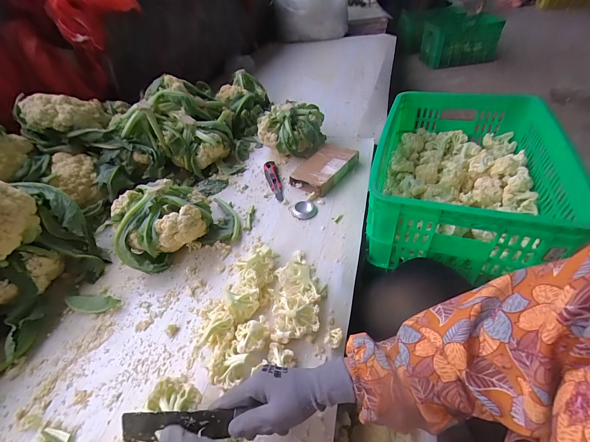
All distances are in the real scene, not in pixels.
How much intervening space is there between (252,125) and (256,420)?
1.025 meters

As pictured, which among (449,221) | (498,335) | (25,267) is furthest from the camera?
(25,267)

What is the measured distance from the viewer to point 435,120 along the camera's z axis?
955 mm

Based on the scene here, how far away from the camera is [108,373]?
1.561 ft

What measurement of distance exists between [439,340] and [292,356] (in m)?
0.229

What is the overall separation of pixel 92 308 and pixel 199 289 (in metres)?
0.211

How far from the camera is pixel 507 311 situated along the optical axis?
29.4 centimetres

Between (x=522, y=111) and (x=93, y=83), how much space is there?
143.6cm

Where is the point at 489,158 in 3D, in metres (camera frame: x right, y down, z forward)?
(0.518, -0.168, 0.748)

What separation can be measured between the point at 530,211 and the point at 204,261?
2.418ft

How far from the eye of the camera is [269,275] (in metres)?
0.577

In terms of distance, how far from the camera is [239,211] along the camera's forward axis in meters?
0.744

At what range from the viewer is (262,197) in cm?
78.5

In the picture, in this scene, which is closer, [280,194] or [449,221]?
[449,221]

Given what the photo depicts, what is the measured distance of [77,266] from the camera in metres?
0.641

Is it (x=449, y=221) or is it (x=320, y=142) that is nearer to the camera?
(x=449, y=221)

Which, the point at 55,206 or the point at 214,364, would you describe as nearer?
the point at 214,364

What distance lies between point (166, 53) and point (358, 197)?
3.547 ft

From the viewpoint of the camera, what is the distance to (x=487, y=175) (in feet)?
2.378

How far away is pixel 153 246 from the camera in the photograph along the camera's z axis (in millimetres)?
577

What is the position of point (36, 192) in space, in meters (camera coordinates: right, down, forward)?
(-0.565, -0.063, 0.613)

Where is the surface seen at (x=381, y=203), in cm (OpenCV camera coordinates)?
(16.3, -3.2, 52.9)

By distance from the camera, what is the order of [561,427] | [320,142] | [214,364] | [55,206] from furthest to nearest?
[320,142]
[55,206]
[214,364]
[561,427]
